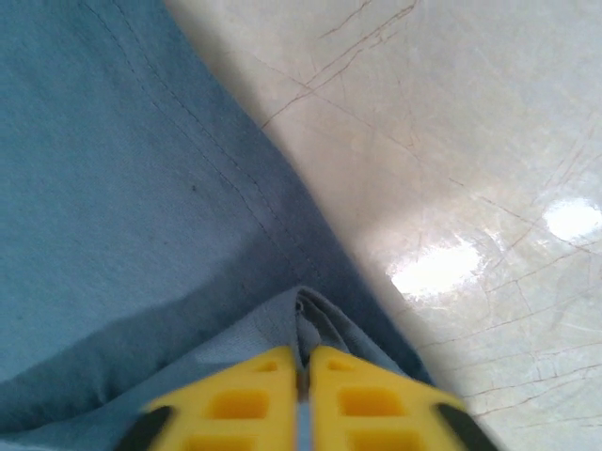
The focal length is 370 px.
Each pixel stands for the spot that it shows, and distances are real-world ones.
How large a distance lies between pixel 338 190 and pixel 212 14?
55 mm

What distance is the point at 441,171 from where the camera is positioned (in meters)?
0.10

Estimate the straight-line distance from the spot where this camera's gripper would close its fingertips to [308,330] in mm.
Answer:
11

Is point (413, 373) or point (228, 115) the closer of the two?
point (228, 115)

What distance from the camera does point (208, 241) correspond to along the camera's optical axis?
12.2 cm

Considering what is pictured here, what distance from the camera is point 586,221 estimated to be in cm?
9.4

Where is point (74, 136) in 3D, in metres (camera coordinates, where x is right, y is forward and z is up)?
(-0.070, 0.115, 0.028)

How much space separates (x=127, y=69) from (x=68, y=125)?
30 millimetres

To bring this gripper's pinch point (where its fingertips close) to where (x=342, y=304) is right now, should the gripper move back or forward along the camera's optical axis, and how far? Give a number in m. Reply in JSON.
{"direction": "forward", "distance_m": 0.030}

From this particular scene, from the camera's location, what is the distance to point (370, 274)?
0.379 feet

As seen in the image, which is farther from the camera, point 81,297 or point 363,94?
point 81,297

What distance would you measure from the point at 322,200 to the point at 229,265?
0.04 metres

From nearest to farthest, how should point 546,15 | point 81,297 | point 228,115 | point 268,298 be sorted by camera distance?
point 546,15
point 228,115
point 268,298
point 81,297

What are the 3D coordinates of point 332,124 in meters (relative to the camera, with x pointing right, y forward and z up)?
(0.009, 0.096, 0.027)

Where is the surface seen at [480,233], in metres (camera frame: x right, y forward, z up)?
(0.051, 0.102, -0.002)

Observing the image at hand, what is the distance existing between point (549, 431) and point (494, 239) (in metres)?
0.08

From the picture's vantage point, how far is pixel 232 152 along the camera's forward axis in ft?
0.35

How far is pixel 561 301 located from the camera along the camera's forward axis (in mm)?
106

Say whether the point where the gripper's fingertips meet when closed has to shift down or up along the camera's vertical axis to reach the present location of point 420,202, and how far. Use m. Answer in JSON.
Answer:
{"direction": "up", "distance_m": 0.042}

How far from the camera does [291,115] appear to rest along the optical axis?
9.8cm

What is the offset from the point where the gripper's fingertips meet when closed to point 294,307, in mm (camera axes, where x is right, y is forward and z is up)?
(-2, 17, 11)

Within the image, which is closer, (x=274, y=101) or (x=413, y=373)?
(x=274, y=101)

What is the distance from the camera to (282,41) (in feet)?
0.29

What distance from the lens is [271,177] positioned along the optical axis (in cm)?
10.7

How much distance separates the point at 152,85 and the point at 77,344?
124 millimetres

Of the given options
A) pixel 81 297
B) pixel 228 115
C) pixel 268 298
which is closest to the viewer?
pixel 228 115

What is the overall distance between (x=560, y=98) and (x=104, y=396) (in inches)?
8.23
